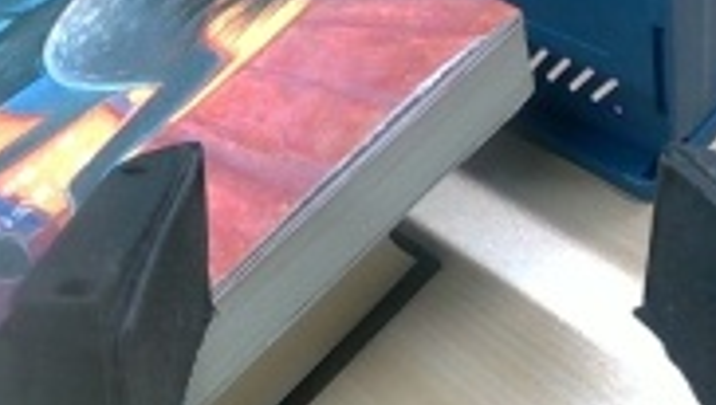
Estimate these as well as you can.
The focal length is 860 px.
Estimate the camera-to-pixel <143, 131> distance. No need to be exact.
15 cm
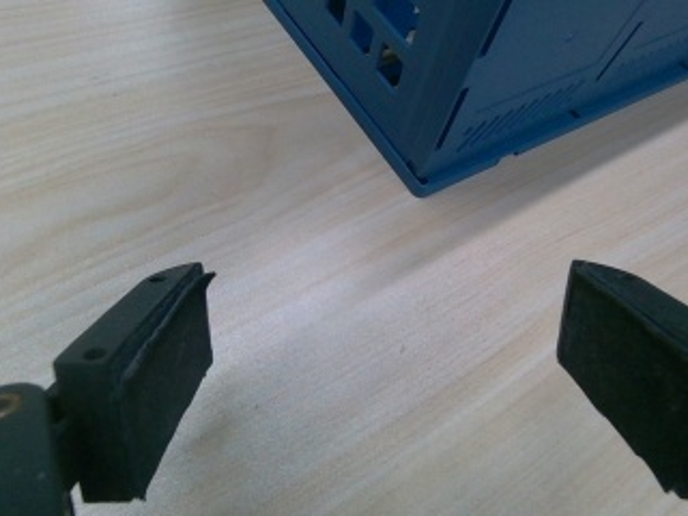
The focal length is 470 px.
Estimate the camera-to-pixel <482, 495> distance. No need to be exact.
12 cm
